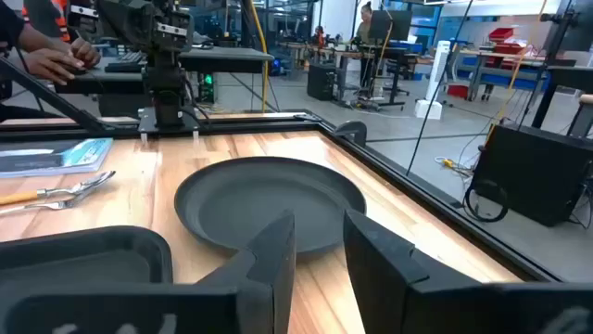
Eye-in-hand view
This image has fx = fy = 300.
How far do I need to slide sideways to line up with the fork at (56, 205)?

33.0 cm to the left

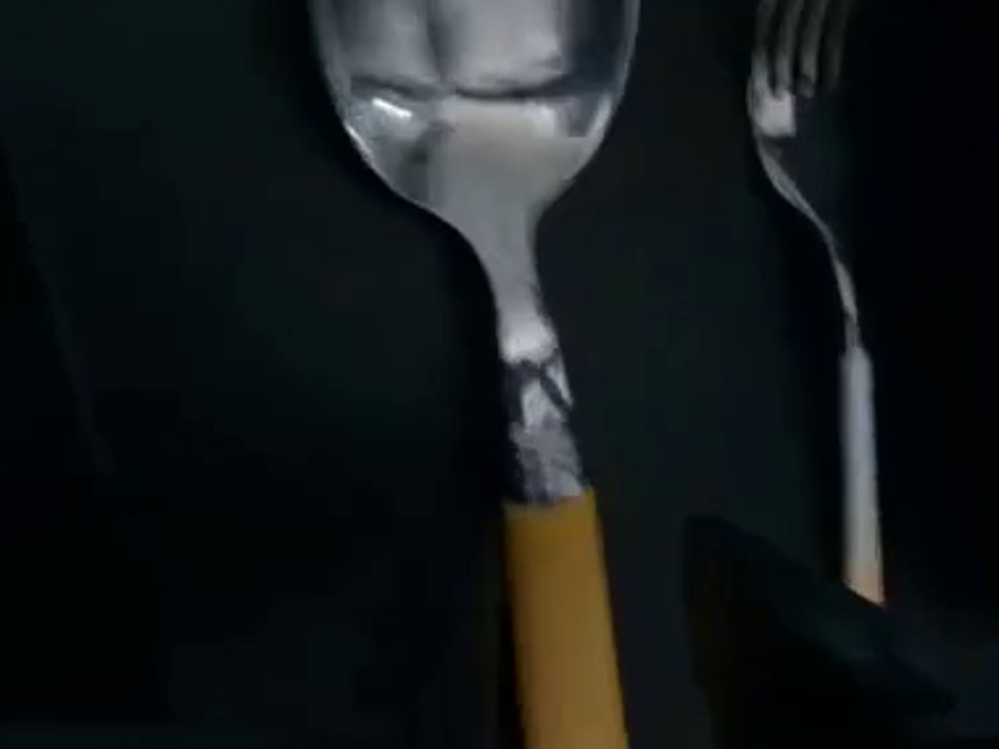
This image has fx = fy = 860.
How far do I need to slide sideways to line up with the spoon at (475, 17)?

1.7 cm to the left

